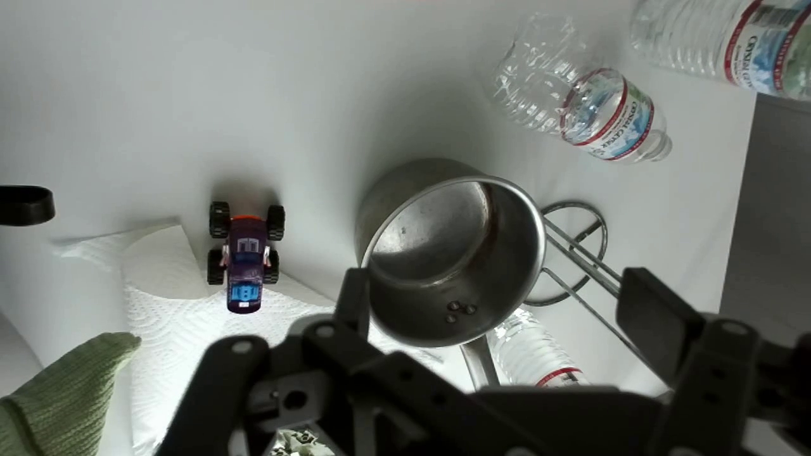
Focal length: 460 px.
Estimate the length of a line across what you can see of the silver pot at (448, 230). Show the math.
Actual span ≈ 14.8 cm
Edge pixels: (409, 345), (476, 170)
Span in pixels = sqrt((476 - 409)^2 + (345 - 170)^2) = 187 px
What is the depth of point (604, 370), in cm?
62.6
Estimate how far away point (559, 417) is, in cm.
8.8
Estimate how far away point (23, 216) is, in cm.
26.9
